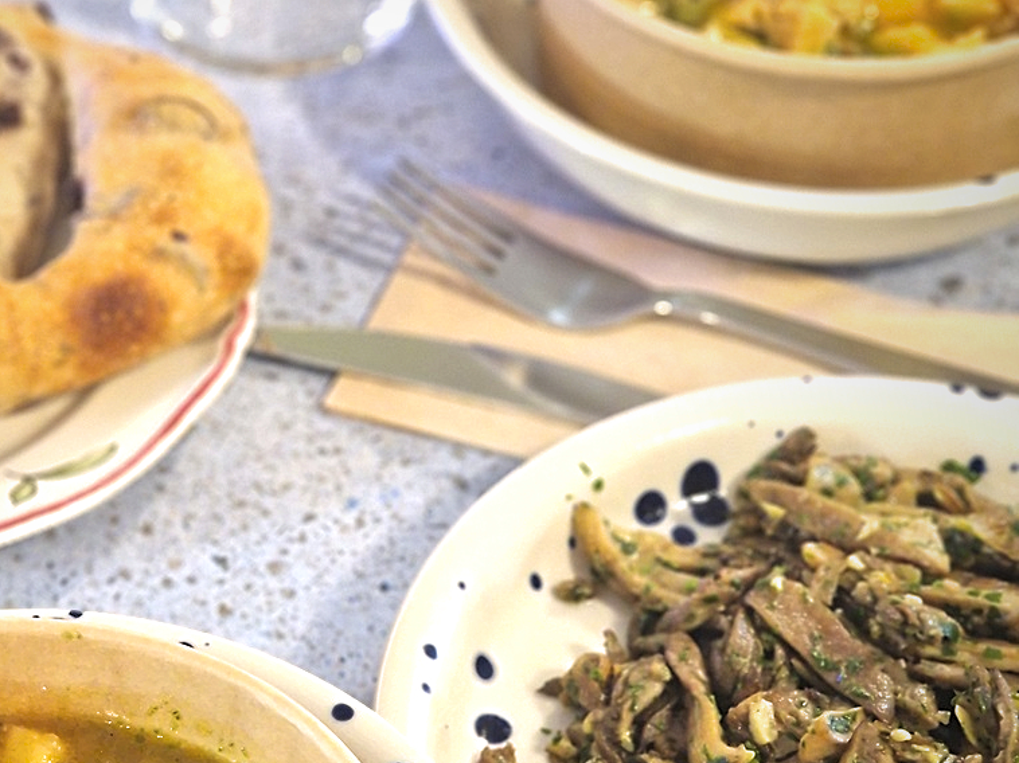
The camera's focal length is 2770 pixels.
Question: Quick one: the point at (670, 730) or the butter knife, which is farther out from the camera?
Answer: the butter knife

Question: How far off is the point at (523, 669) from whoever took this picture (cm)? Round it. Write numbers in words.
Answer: sixty-one centimetres

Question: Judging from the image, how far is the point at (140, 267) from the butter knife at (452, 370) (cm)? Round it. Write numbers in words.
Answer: nine centimetres

